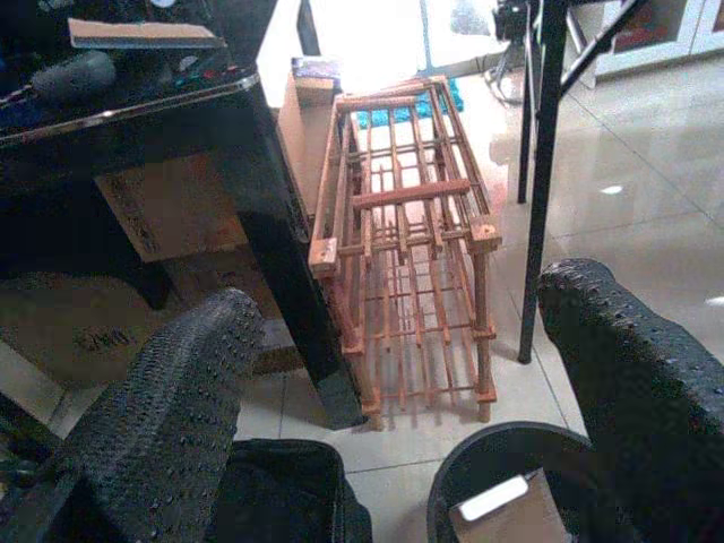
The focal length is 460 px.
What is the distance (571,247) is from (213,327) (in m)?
1.157

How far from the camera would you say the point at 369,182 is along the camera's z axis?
70.8cm

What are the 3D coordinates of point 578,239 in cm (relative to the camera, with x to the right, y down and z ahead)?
(52.9, -7.9, 112.2)

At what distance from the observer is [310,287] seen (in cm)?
63.3

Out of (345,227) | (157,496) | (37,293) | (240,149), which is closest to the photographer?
(157,496)

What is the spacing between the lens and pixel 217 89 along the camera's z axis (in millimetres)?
455

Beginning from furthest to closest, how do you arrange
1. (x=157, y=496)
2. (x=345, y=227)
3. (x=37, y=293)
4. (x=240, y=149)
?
(x=37, y=293) → (x=345, y=227) → (x=240, y=149) → (x=157, y=496)

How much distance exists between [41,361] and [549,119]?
42.12 inches

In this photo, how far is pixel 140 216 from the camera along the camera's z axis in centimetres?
65.7

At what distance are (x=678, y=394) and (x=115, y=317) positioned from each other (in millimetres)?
973

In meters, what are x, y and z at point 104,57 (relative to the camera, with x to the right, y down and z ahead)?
(-0.273, -0.226, 0.479)

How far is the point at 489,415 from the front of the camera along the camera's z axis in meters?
0.824

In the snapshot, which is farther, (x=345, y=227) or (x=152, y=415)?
(x=345, y=227)

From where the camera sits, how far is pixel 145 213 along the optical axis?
654mm

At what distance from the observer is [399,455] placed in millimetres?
827

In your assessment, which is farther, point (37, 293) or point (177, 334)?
point (37, 293)

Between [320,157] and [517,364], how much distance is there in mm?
555

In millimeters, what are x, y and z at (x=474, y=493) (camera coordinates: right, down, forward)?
(152, 306, 625)

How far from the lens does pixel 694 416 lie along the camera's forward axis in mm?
59

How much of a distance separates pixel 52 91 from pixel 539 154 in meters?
0.597

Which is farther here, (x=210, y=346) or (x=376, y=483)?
(x=376, y=483)

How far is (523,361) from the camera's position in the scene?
90.2cm

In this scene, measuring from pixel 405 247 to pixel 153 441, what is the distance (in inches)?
20.07
